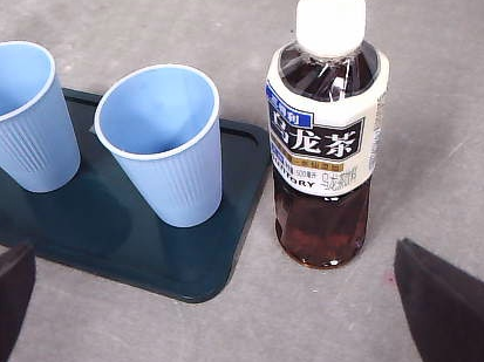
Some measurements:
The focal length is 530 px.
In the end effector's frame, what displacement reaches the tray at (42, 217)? left 13.9 centimeters, then down 14.7 centimeters, then forward 26.9 centimeters
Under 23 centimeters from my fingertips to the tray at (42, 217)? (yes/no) no
